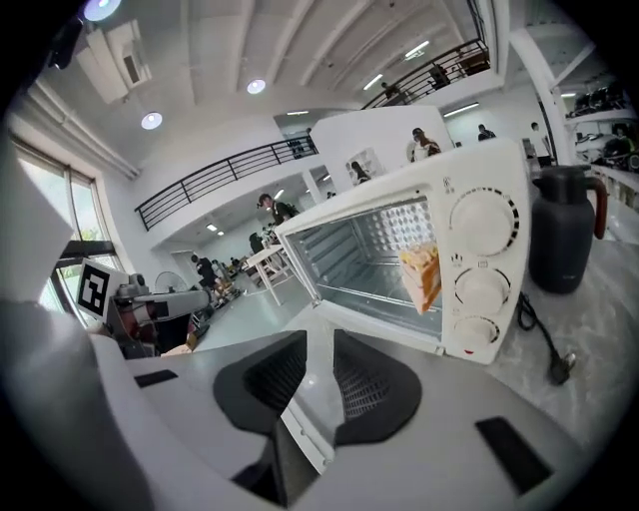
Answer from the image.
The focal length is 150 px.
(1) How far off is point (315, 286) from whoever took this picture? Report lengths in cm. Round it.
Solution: 40 cm
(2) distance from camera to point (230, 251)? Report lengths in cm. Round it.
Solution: 698 cm
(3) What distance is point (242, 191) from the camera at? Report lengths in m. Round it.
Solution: 3.66 m
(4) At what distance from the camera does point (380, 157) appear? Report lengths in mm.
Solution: 3116 mm
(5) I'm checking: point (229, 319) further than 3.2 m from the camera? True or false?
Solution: False
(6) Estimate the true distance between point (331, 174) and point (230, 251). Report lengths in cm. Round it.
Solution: 604 cm
